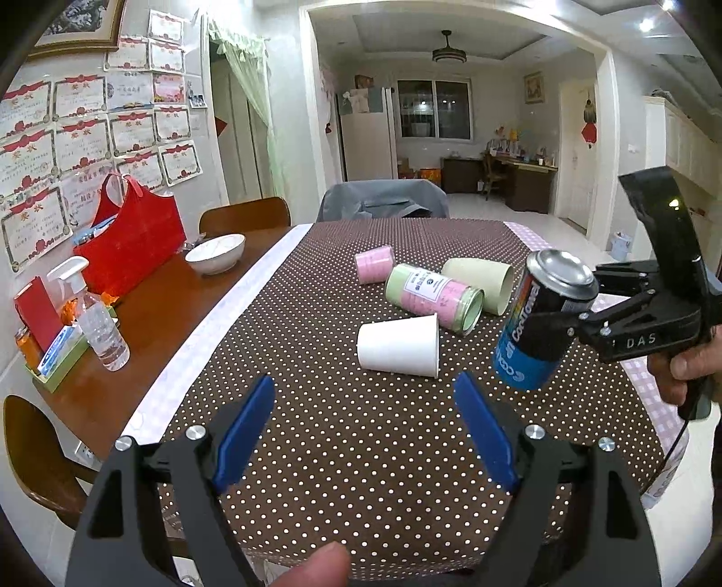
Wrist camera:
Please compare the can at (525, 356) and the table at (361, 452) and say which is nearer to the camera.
It looks like the can is nearer.
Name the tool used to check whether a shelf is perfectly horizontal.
A spirit level.
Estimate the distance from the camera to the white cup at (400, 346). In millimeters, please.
That's 283 millimetres.
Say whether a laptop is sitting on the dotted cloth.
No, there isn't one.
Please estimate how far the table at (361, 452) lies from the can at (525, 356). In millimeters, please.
roughly 168 millimetres
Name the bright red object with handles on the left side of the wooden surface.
It is a red bag.
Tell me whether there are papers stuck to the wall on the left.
Yes, several are.
